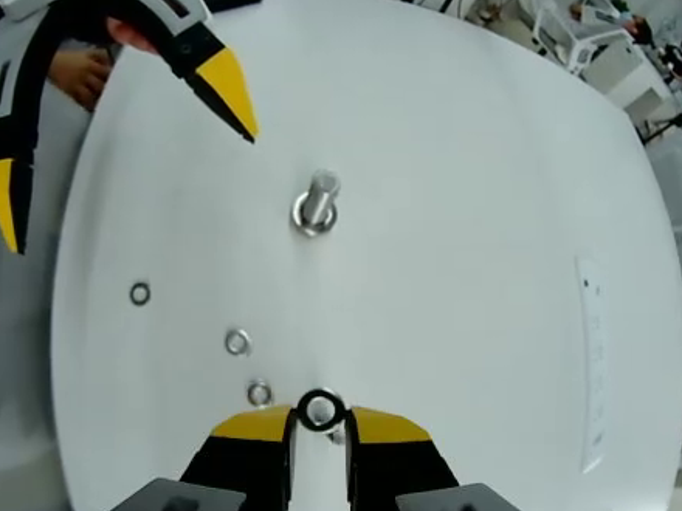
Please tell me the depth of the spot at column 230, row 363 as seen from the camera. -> 0.225 m
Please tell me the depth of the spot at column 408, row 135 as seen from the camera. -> 0.329 m
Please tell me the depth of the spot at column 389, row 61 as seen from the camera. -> 0.364 m
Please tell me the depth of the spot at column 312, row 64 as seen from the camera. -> 0.330 m
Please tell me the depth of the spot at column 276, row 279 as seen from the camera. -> 0.252 m
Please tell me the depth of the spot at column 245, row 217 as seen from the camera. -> 0.260 m
